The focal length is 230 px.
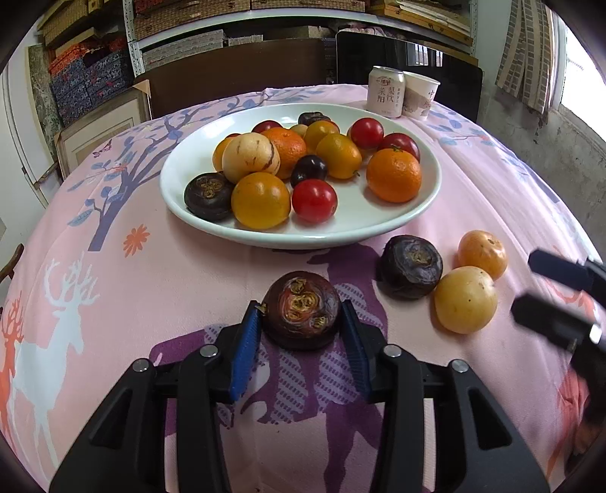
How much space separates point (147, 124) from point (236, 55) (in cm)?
66.5

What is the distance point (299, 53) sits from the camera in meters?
0.762

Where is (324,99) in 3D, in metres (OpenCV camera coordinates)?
(0.049, -0.288, 0.379)

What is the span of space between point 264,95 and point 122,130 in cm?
84.9

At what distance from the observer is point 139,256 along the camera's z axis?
0.155m

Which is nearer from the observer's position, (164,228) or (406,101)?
(164,228)

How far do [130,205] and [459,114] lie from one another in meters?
0.611

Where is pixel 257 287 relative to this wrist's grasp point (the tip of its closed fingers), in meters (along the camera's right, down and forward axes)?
(-0.025, -0.012, 0.008)

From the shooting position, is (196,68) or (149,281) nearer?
(149,281)

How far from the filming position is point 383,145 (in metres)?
0.175

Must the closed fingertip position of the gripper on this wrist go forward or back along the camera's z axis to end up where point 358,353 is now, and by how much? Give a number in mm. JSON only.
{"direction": "back", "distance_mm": 51}

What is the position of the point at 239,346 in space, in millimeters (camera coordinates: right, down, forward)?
(-23, 37, 81)

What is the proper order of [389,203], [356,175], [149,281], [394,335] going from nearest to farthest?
[394,335]
[149,281]
[389,203]
[356,175]

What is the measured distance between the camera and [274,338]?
111 millimetres

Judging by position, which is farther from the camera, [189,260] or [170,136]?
[170,136]

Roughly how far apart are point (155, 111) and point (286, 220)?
1076mm

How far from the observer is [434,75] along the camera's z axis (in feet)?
3.526

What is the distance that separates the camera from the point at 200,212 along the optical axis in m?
0.145

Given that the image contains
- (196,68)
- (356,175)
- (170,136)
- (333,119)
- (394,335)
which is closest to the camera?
(394,335)

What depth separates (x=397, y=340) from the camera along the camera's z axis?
114mm

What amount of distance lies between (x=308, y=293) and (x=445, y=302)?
0.250 feet

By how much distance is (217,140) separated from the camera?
235 millimetres

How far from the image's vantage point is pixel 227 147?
14.0 cm

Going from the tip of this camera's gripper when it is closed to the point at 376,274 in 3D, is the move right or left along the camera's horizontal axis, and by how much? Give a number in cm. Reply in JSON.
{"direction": "right", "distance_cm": 4.9}

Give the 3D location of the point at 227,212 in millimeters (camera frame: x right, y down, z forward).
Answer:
(-48, -26, 152)

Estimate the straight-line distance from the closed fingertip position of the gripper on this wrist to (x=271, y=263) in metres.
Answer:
0.036

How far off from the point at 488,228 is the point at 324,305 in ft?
0.588
